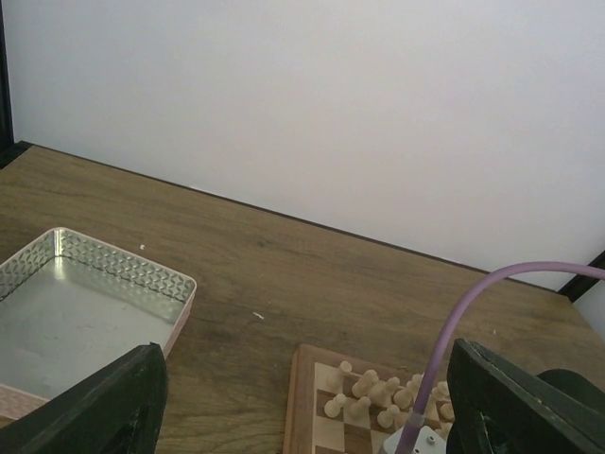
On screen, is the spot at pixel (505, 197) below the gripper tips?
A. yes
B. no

B

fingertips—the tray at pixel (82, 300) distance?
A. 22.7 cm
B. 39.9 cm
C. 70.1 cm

B

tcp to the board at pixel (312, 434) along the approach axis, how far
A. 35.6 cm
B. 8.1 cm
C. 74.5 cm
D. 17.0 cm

D

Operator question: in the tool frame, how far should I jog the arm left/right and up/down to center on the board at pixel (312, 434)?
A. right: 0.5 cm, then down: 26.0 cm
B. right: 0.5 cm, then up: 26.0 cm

A

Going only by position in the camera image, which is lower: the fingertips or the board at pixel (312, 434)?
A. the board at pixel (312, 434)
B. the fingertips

A

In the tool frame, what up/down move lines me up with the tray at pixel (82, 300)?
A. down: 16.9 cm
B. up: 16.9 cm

A

